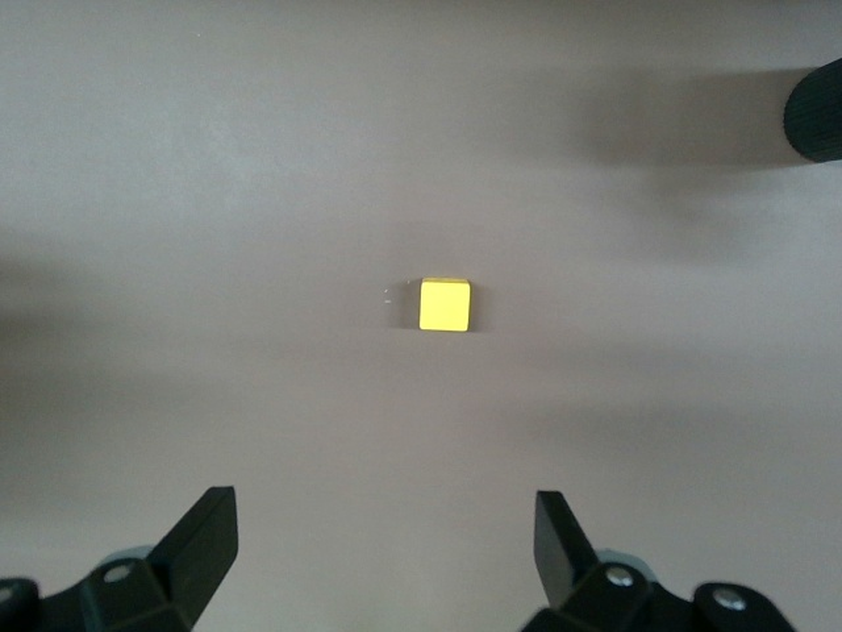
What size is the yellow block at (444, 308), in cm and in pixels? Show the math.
True span ~ 5.2 cm
Edge pixels: (443, 329), (446, 278)
Span in the image = sqrt((446 - 443)**2 + (329 - 278)**2) = 51 px
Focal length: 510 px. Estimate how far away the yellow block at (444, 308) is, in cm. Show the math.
Distance = focal length * true span / span in the image = 510 * 5.2 / 51 = 52.0 cm
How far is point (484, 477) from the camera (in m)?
0.608
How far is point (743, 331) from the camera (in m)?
0.568
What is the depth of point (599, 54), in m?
0.522
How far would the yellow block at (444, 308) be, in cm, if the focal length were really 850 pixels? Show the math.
Distance = focal length * true span / span in the image = 850 * 5.2 / 51 = 86.7 cm
